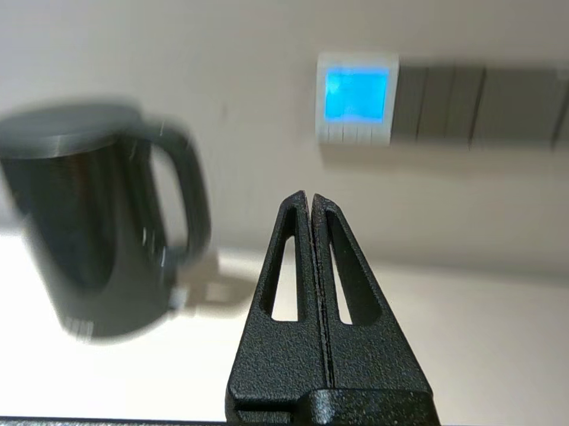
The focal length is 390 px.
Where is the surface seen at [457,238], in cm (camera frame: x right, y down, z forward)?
(22.7, 3.3, 50.8)

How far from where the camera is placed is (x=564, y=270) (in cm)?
50.4

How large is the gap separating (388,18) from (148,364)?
0.432m

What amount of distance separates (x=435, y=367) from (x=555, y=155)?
272 millimetres

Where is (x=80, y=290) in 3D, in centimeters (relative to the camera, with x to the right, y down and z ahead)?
(-20.1, 7.6, 37.4)

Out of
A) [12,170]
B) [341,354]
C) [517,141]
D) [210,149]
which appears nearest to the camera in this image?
[341,354]

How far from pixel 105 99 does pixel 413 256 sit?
0.461 metres

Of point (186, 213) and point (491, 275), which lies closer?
point (186, 213)

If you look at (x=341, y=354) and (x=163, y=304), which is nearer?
(x=341, y=354)

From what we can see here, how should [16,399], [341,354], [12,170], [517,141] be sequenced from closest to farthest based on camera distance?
1. [341,354]
2. [12,170]
3. [16,399]
4. [517,141]

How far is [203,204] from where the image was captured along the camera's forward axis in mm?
358

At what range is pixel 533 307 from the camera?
0.456 m

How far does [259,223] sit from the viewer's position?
1.817 ft

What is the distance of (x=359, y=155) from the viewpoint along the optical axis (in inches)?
18.73

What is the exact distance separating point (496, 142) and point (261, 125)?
0.268m

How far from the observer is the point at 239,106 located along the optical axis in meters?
0.471

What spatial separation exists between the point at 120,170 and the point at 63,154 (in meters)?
0.046

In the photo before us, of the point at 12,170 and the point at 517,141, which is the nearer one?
the point at 12,170

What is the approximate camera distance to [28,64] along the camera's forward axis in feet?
1.613

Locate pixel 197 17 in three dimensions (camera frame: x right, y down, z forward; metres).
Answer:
(-0.097, -0.218, 0.428)

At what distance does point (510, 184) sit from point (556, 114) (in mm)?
92

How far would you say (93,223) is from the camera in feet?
1.118

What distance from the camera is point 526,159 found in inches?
17.43
